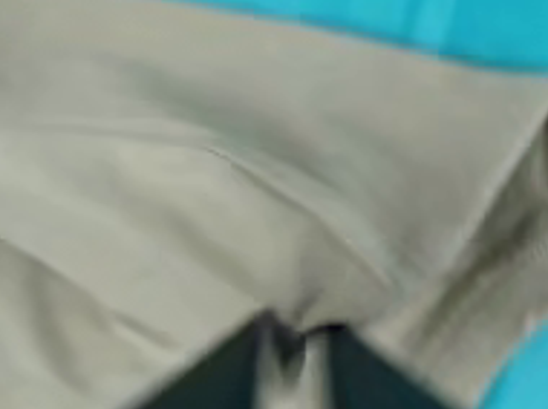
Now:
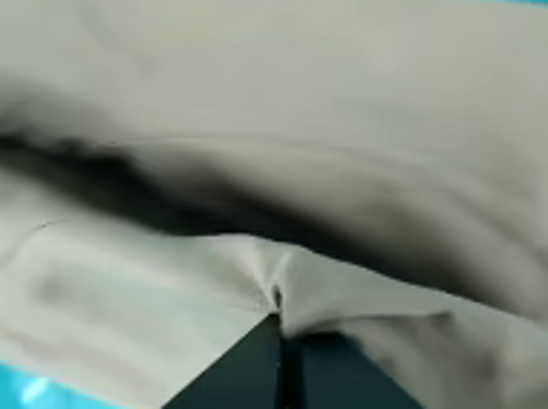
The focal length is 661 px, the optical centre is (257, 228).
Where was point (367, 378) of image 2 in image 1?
on the gripper
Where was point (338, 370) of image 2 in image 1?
on the gripper
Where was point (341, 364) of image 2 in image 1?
on the gripper
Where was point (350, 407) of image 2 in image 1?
on the gripper
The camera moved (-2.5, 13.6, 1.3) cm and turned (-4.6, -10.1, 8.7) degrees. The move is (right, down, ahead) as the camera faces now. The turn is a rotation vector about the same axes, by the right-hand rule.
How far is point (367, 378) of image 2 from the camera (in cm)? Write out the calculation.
In image 1: it moves with the camera, so can't triangulate
Estimated depth: about 12.6 cm
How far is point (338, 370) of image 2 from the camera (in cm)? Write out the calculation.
In image 1: it moves with the camera, so can't triangulate
Estimated depth: about 13.0 cm
